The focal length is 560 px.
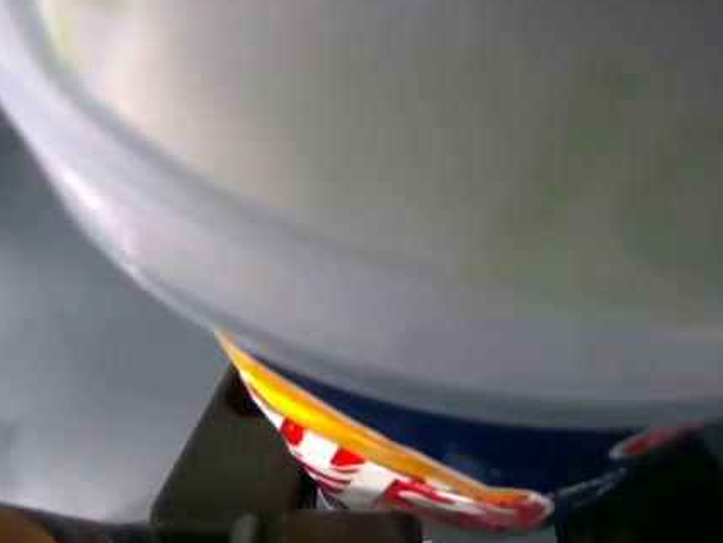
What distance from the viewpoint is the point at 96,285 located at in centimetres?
28.1

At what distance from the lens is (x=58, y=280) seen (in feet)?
0.93

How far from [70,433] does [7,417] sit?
0.103 ft

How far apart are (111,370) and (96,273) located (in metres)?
0.06

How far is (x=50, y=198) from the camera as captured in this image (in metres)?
0.31

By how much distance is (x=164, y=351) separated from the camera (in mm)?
259

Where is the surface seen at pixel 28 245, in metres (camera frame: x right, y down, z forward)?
(-0.176, -0.013, 0.297)

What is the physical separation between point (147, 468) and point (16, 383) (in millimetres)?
80

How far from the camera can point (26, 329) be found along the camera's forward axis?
27.1 cm

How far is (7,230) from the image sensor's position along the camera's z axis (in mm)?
303

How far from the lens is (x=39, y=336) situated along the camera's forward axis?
26.9 centimetres

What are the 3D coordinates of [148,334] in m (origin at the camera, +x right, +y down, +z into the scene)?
(-0.100, 0.030, 0.265)

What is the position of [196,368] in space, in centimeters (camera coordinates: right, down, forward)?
(-7.5, 4.4, 25.4)

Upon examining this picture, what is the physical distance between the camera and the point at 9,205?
12.30 inches

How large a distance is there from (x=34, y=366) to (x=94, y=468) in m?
0.06

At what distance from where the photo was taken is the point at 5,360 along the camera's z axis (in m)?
0.26
